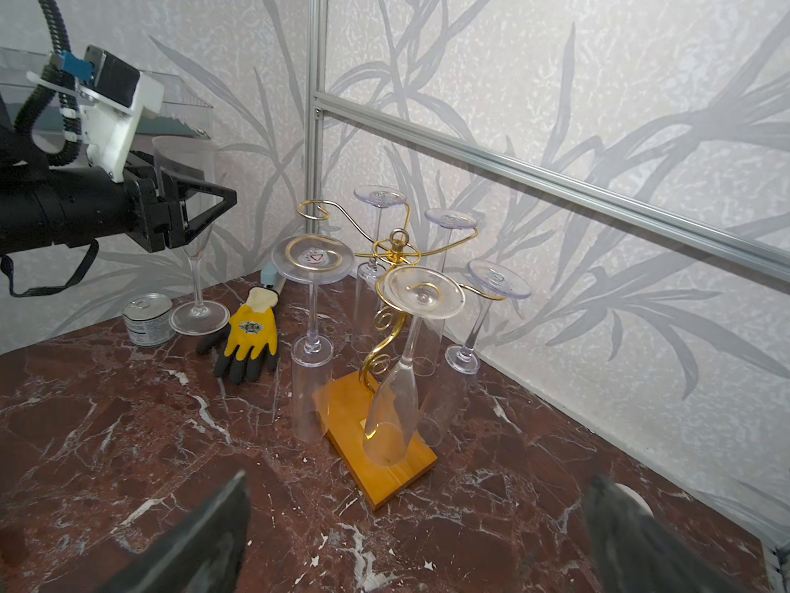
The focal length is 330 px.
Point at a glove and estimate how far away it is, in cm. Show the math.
Location: (252, 347)
Edge pixels: (217, 376), (274, 318)
Apparent size = √((274 − 217)² + (376 − 318)²) = 81 px
True size ≈ 15.2 cm
Depth = focal length × true size ÷ apparent size = 330 × 15.2 ÷ 81 = 61.9 cm
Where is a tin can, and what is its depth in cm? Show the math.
Location: (146, 312)
Edge pixels: (144, 294), (153, 346)
Apparent size = √((153 − 144)² + (346 − 294)²) = 53 px
True size ≈ 9.2 cm
Depth = focal length × true size ÷ apparent size = 330 × 9.2 ÷ 53 = 57.3 cm
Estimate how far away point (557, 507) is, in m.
0.521
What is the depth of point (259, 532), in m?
0.421
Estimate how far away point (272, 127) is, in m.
0.805
